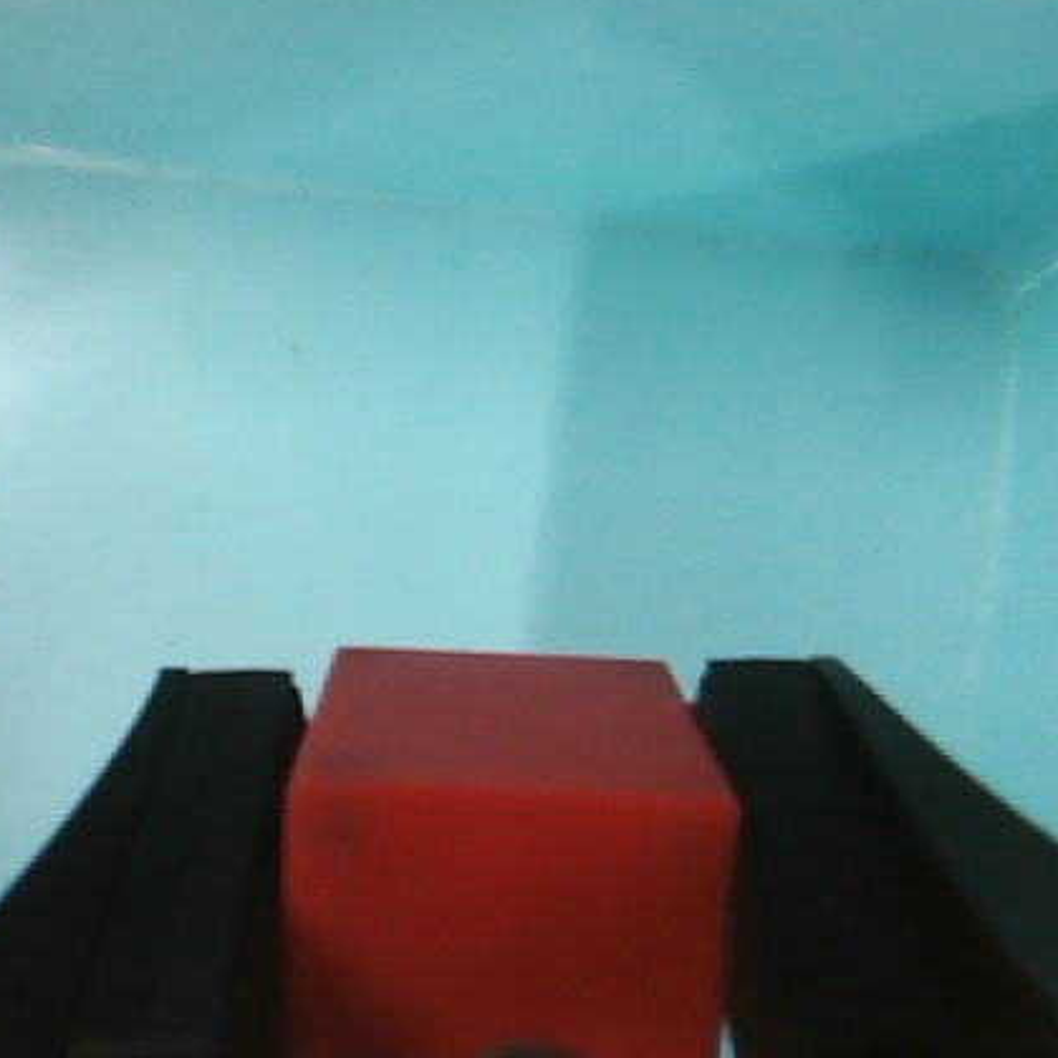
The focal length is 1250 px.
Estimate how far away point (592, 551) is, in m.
0.266
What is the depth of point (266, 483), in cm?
27.2
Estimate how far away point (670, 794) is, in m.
0.089
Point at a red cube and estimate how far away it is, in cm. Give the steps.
Position in the image: (508, 834)
Edges: (286, 852), (736, 852)
Apparent span = 736 - 286 = 450 px
Real span ≈ 3.2 cm
Depth = focal length * real span / apparent span = 1250 * 3.2 / 450 = 8.9 cm
